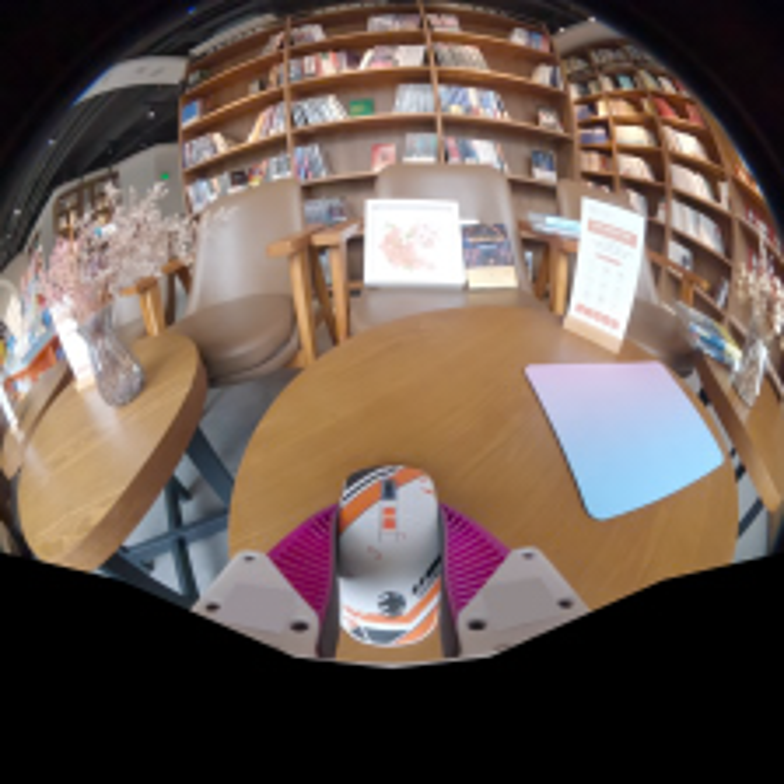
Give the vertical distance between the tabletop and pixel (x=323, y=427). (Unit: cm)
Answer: 0.0
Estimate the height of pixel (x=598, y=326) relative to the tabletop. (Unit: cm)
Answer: 2.1
